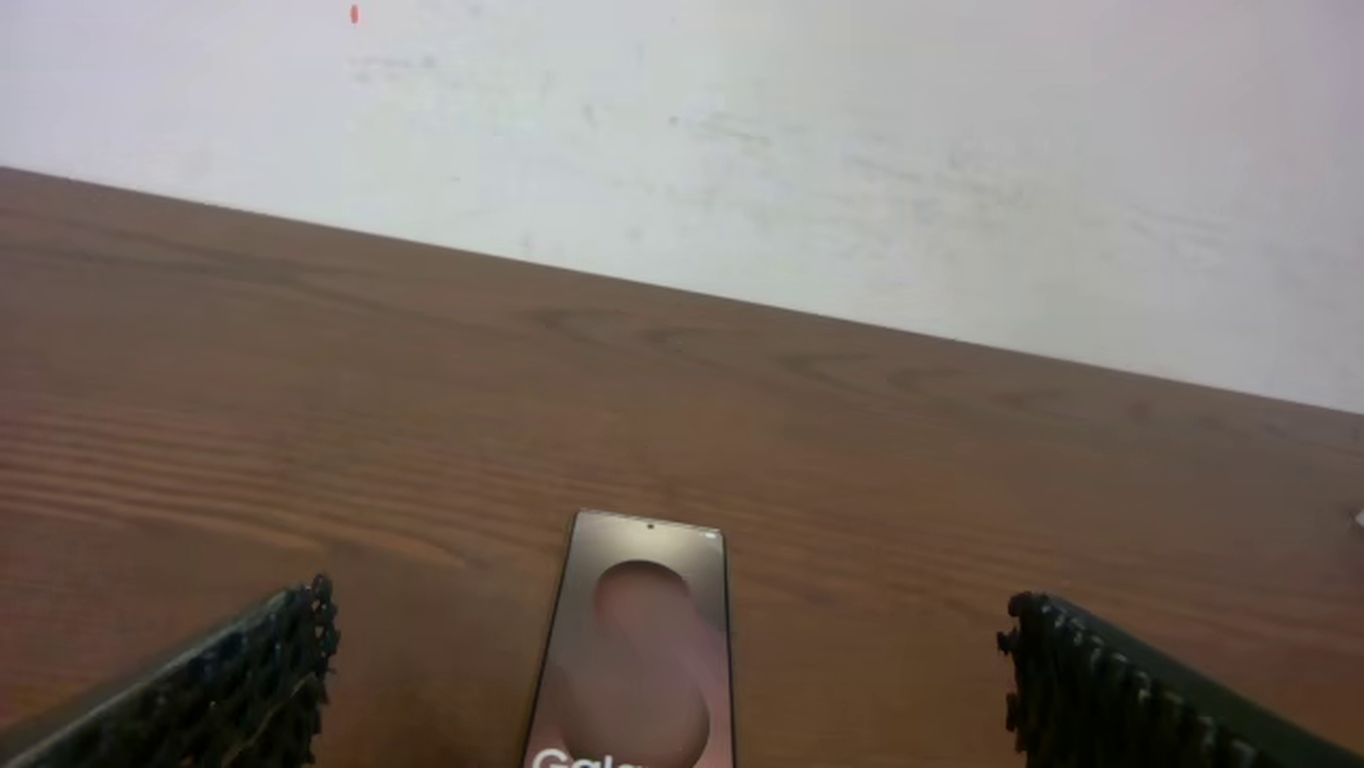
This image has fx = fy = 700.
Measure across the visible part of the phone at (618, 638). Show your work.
Actual span: about 7.8 cm
Edges: (548, 638), (727, 638)
Span in the image = 727 - 548 = 179 px
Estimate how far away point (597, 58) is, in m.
0.522
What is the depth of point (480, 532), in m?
0.329
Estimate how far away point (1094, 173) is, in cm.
59.7
